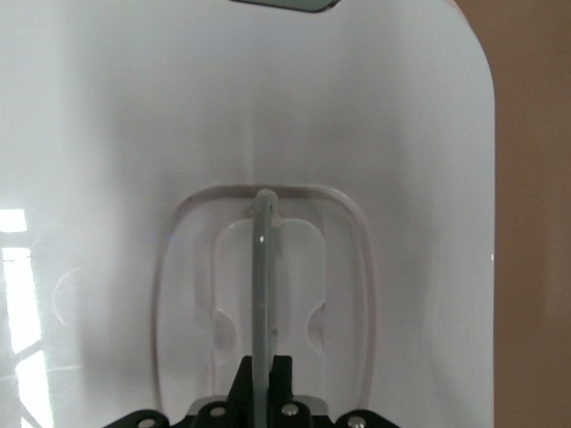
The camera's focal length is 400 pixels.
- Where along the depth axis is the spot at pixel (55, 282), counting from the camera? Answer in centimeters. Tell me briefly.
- The distance from the camera to the spot at pixel (55, 282) is 21.6 cm.
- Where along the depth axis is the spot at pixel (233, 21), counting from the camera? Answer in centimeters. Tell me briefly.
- The distance from the camera to the spot at pixel (233, 21) is 22.4 cm.
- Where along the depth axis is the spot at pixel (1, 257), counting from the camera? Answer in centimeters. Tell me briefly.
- The distance from the camera to the spot at pixel (1, 257) is 20.7 cm.
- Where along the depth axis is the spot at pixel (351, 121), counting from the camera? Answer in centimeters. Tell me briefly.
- The distance from the camera to the spot at pixel (351, 121) is 24.6 cm.
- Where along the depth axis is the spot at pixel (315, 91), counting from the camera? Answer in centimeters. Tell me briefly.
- The distance from the camera to the spot at pixel (315, 91) is 24.0 cm.
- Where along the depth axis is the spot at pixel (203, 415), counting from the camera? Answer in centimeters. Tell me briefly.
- The distance from the camera to the spot at pixel (203, 415) is 11.5 cm.
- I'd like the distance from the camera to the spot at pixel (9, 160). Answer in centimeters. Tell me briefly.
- Measured from the camera, the spot at pixel (9, 160) is 20.4 cm away.
